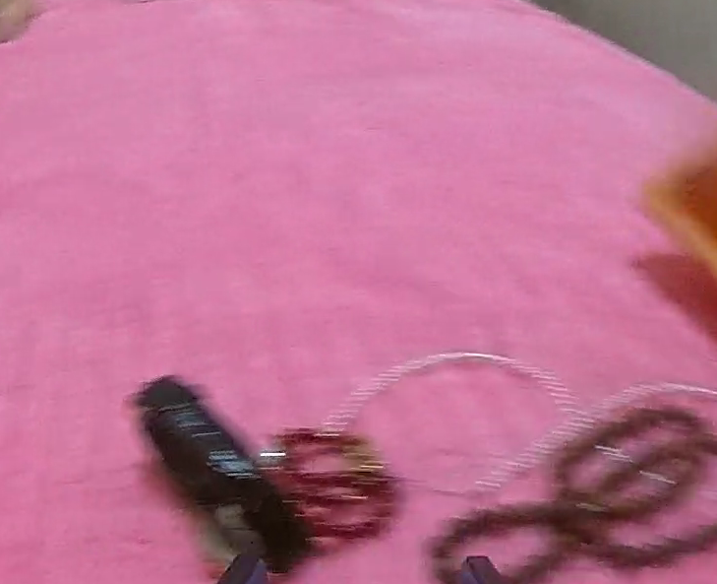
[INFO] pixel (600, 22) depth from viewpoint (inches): 77.6
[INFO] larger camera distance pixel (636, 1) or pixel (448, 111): pixel (636, 1)
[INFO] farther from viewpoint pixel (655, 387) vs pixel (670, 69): pixel (670, 69)
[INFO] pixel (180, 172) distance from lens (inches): 17.3
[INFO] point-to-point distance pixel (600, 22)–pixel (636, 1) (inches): 7.3
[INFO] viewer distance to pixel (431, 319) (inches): 12.2
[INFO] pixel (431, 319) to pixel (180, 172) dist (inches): 8.2
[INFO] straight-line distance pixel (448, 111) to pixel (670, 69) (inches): 58.1
